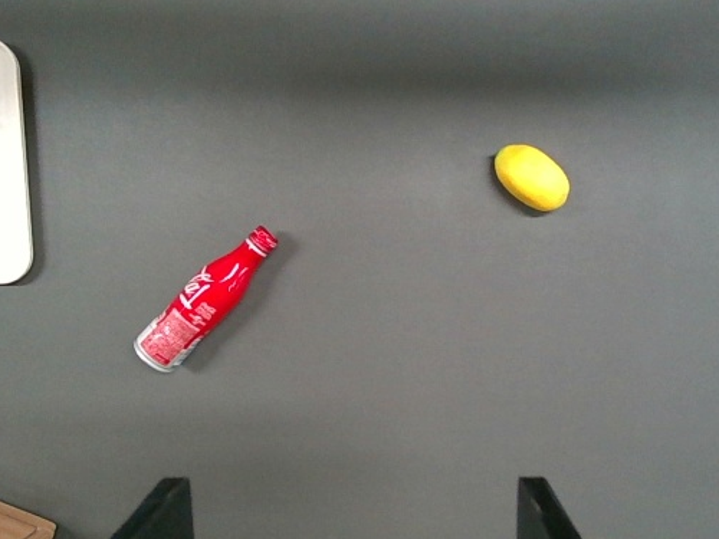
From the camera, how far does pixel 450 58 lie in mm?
577

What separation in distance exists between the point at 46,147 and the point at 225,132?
0.18m

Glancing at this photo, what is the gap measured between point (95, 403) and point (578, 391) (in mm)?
510

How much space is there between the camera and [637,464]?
1.968 ft

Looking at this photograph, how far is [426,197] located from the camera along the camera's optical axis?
1.916 ft

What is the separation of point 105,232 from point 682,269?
592 mm

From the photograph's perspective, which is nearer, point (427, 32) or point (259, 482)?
point (427, 32)

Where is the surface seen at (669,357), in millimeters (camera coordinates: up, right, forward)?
(-93, 327, 587)

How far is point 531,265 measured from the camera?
1.915ft

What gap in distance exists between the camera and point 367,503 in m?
0.61

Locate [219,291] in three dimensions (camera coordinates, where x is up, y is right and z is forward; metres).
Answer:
(-0.021, -0.134, 0.553)

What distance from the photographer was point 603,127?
0.57 m

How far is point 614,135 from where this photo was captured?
573 millimetres

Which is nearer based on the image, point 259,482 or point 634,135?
point 634,135

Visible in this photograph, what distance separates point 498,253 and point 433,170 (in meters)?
0.11

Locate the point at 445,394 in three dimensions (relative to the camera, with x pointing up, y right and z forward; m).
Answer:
(-0.133, 0.091, 0.599)

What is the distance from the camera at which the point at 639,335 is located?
586 mm

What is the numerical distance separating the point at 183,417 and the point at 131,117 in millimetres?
312

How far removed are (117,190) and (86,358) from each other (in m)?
0.18

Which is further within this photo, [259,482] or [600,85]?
[259,482]

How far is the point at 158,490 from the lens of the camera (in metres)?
0.13
